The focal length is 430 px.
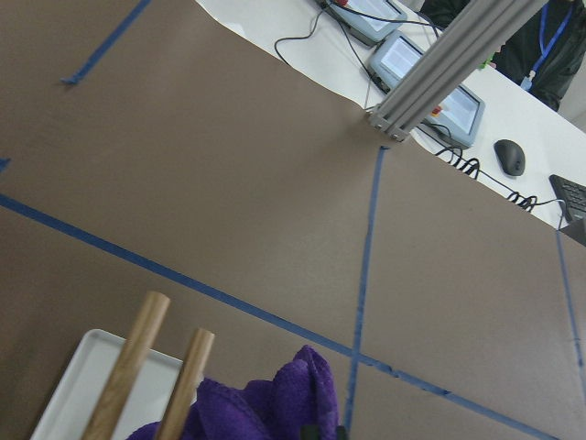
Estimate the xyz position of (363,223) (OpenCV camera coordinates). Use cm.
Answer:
(9.6, 0.1, 58.2)

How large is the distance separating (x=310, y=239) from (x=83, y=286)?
0.842 feet

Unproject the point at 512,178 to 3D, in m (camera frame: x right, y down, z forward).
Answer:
(0.532, -0.107, 1.035)

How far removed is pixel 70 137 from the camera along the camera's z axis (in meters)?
0.44

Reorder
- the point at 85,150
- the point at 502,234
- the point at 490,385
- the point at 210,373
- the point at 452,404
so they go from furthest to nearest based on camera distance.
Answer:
the point at 502,234
the point at 490,385
the point at 452,404
the point at 85,150
the point at 210,373

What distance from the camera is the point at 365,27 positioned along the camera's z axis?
0.99 metres

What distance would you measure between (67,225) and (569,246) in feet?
2.77

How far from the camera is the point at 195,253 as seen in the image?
44.6cm

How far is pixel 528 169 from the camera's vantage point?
109.6cm

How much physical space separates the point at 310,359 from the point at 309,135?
45.0 cm

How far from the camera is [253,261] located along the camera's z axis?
47.3cm

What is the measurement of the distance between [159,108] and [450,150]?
2.229ft

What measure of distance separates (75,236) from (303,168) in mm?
295

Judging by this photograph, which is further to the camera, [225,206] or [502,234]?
[502,234]

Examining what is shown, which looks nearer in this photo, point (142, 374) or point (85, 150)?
point (142, 374)

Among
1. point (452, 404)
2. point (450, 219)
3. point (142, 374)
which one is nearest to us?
point (142, 374)

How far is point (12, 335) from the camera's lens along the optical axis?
1.114 feet

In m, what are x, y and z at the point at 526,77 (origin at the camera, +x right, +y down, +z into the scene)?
(0.822, -0.511, 1.496)

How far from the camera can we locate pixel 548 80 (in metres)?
1.51

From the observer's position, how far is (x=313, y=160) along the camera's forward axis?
1.947 feet

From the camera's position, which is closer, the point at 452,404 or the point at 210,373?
the point at 210,373

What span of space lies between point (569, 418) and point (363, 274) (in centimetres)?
36.3

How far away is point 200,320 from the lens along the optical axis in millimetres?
415
